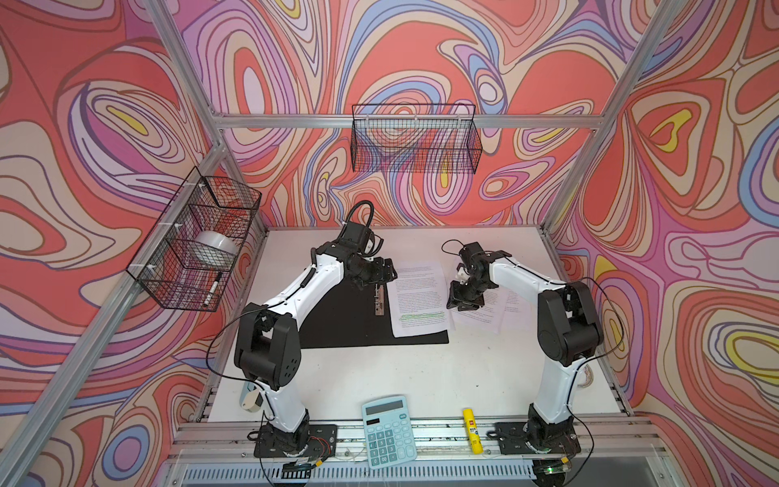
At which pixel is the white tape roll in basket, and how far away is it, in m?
(212, 241), 0.747 m
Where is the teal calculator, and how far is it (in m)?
(388, 425), 0.750 m
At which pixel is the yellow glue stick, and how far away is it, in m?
(477, 447), 0.724 m
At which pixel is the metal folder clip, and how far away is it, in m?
(379, 297), 1.005 m
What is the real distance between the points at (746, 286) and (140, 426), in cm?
126.5
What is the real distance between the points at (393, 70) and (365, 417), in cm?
94.7
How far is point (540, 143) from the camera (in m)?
1.009
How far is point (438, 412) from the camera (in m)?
0.790
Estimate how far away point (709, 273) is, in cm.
62.7
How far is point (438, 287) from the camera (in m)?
1.048
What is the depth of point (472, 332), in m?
0.938
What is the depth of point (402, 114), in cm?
93.4
